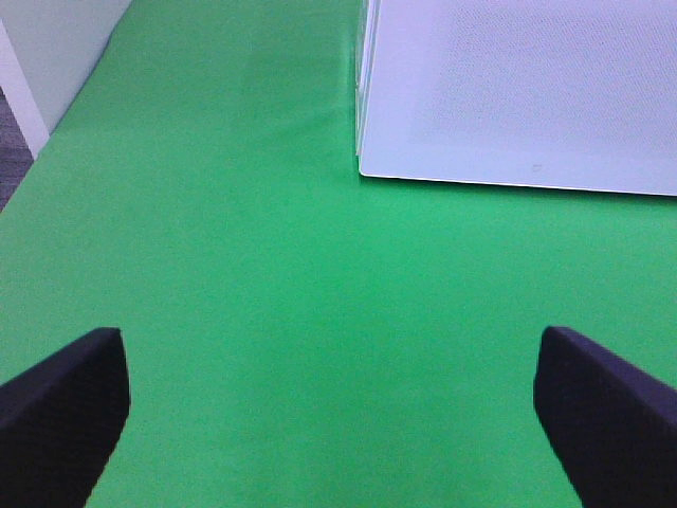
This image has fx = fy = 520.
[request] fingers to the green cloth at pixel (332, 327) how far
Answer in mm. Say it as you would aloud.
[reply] two hundred seventy-nine millimetres
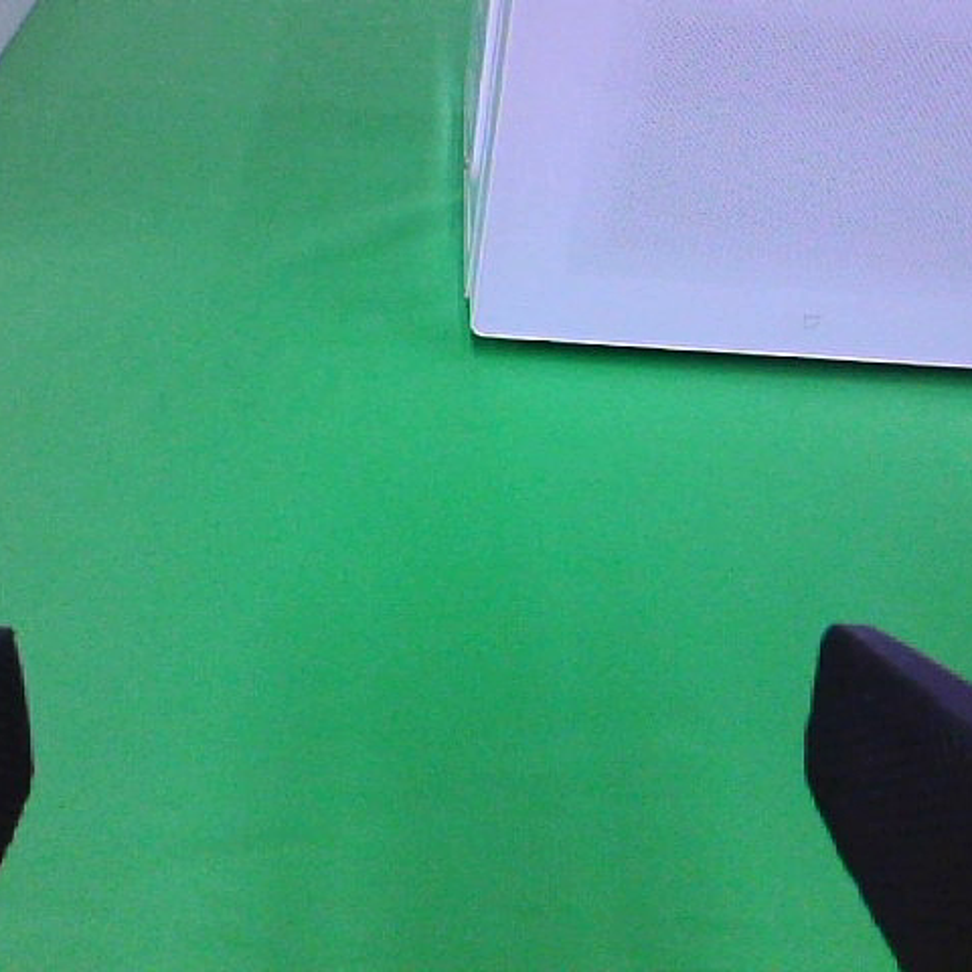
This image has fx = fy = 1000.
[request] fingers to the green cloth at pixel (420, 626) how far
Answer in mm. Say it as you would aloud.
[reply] two hundred seventy-nine millimetres
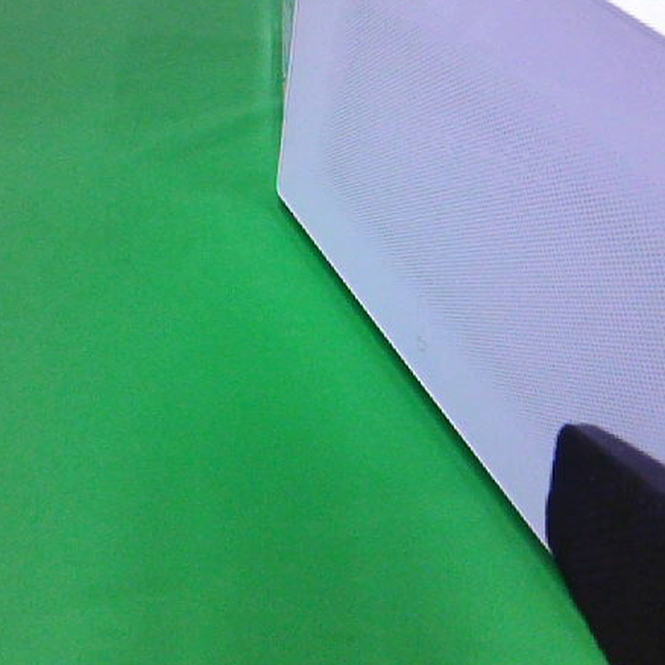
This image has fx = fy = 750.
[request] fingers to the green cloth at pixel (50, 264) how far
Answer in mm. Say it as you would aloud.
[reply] four hundred two millimetres
